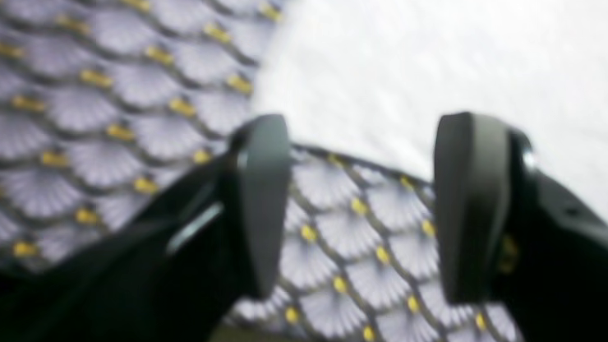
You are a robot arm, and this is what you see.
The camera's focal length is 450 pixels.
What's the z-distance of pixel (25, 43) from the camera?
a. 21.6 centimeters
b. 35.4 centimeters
a
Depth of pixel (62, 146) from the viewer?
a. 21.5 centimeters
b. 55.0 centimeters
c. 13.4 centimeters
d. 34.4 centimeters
a
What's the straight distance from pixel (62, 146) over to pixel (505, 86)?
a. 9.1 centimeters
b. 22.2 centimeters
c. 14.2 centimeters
b
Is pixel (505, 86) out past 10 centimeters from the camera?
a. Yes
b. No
a
